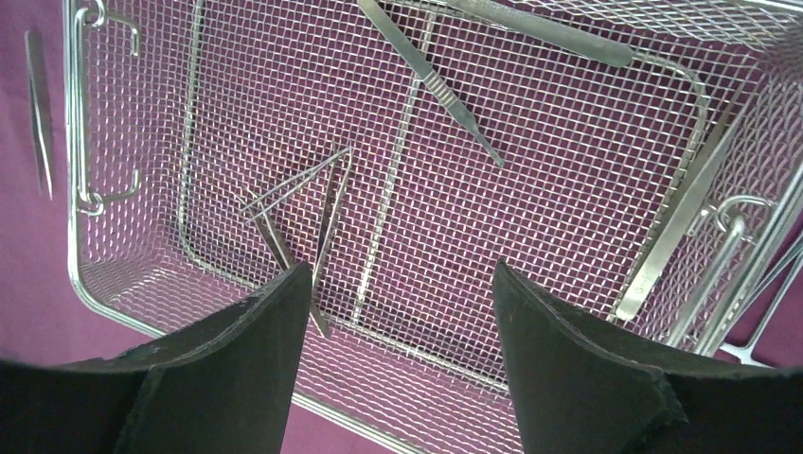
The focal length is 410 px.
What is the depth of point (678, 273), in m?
0.215
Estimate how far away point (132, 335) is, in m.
0.363
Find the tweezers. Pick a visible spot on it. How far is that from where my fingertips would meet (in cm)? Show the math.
Where the fingertips would meet: at (400, 273), depth ≈ 14.9 cm
Tweezers: at (37, 82), depth ≈ 32.0 cm
Forward = object depth − fingertip depth = 32.0 − 14.9 = 17.1 cm
Right of the fingertips ≈ -29.0 cm
Down from the fingertips ≈ -13.1 cm
Distance = √(forward² + right² + down²) = √(17.1² + (-29.0)² + (-13.1)²) = 36.1 cm
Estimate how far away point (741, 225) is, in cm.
15.4
